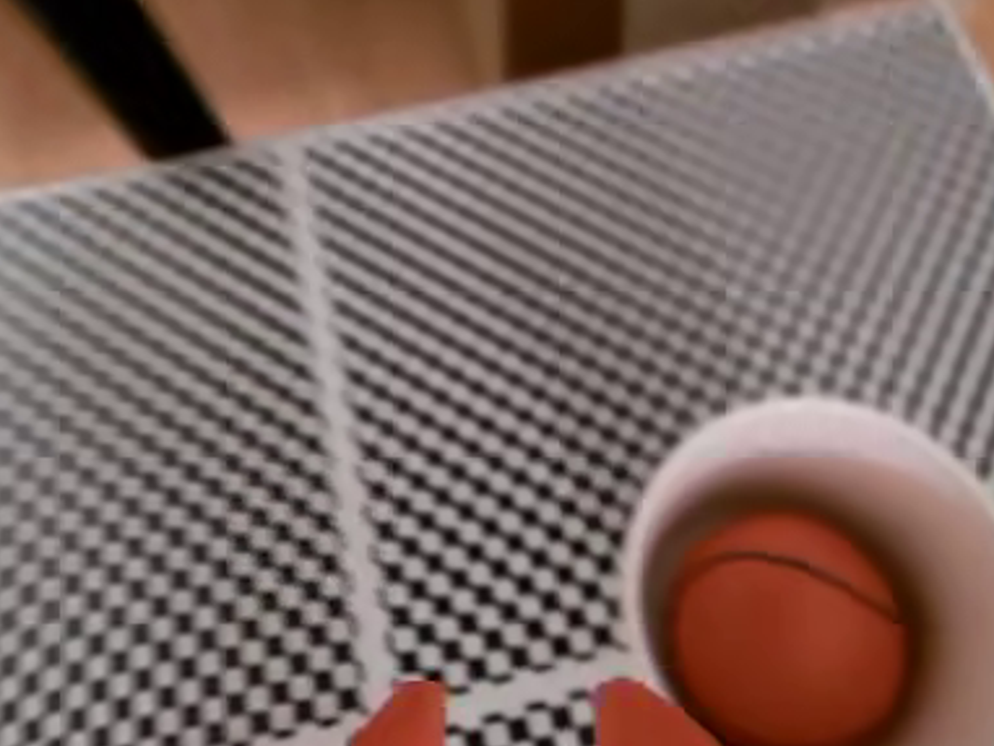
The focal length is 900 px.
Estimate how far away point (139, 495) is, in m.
0.294
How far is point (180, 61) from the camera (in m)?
0.325
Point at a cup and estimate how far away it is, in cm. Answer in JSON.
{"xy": [833, 458], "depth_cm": 22.6}
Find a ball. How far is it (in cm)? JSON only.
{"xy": [787, 645], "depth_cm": 22.0}
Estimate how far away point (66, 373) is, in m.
0.309
